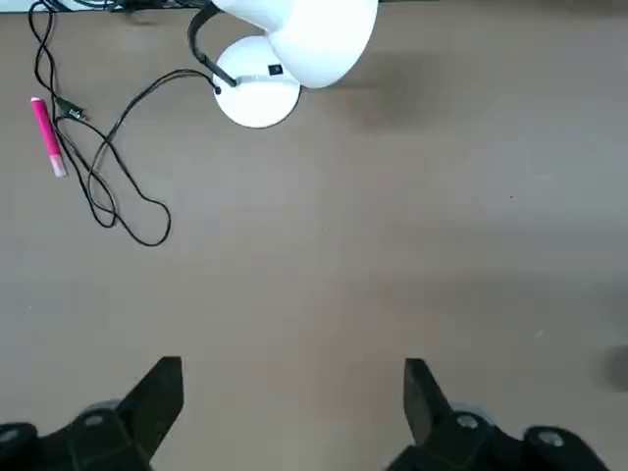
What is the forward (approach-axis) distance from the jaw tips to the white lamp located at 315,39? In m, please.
That'd be 0.182 m.
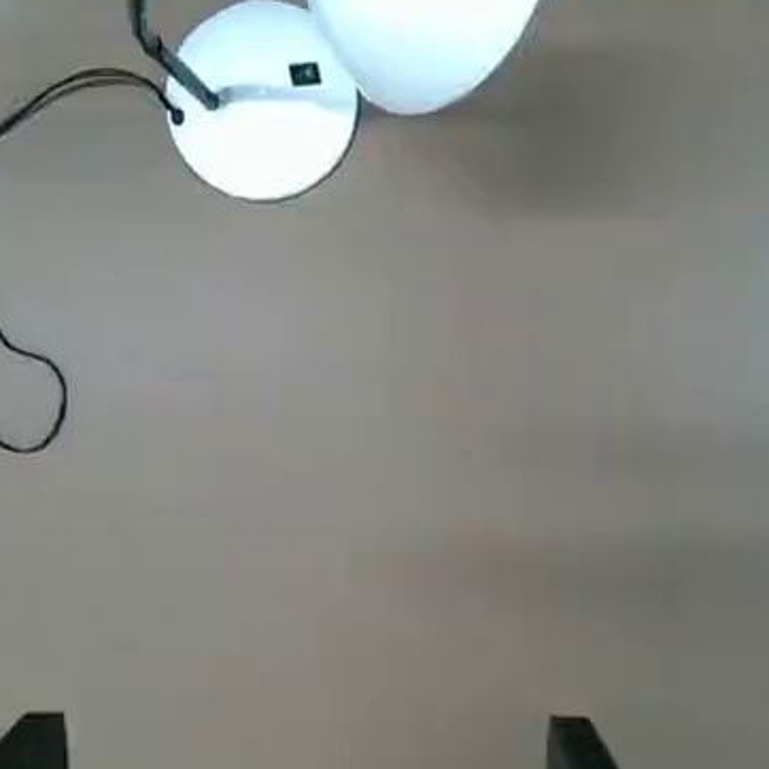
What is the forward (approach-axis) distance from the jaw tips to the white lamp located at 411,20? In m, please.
That'd be 0.187 m.
